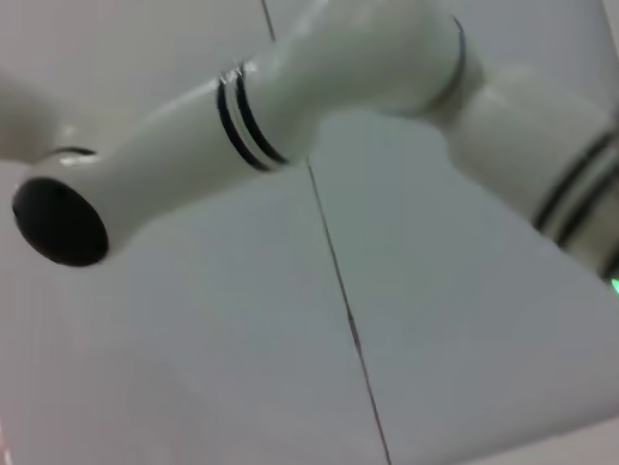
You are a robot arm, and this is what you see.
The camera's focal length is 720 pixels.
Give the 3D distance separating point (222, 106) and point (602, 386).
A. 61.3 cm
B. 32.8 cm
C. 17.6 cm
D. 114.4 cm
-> A
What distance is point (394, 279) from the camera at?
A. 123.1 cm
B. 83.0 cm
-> B
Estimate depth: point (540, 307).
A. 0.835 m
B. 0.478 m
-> A
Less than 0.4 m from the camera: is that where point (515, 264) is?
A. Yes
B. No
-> B
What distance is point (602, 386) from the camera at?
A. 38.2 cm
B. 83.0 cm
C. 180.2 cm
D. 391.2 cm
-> B
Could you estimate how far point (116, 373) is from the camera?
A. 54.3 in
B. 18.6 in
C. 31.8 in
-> C
